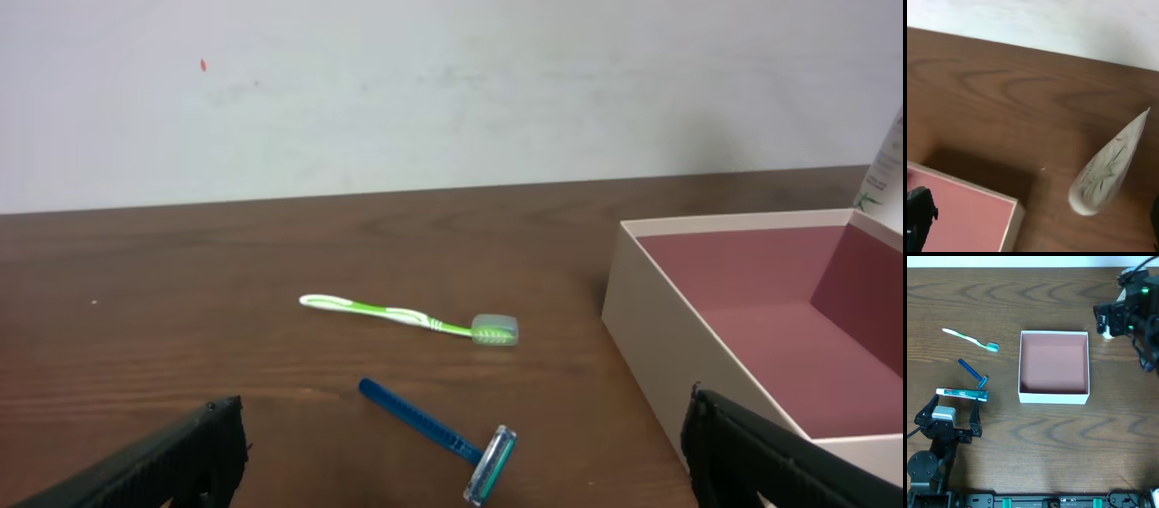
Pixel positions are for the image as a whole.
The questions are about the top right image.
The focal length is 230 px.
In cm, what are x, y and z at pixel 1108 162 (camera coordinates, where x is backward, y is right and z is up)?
(-18.0, 6.1, -2.9)

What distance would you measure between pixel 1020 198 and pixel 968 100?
0.651 ft

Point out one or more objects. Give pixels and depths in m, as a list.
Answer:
- white tapered tube [1108, 168]: 0.179 m

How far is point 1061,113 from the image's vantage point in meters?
0.391

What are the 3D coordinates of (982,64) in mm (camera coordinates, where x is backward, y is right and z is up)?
(-449, -100, 121)

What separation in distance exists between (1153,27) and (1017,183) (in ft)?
1.034

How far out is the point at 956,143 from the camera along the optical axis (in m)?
0.379

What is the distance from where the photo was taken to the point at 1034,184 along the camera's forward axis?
342 mm

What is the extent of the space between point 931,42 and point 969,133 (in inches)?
9.45

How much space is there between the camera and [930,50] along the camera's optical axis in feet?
1.557

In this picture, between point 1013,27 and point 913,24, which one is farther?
point 913,24

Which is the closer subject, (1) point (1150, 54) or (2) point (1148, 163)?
(2) point (1148, 163)

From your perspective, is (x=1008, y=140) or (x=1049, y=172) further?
(x=1008, y=140)

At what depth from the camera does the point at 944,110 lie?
40.9cm

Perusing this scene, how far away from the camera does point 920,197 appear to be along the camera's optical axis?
0.091 metres

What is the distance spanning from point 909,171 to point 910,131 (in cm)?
8.5

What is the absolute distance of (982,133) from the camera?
1.258 feet

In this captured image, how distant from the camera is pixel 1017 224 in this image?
28.9 cm
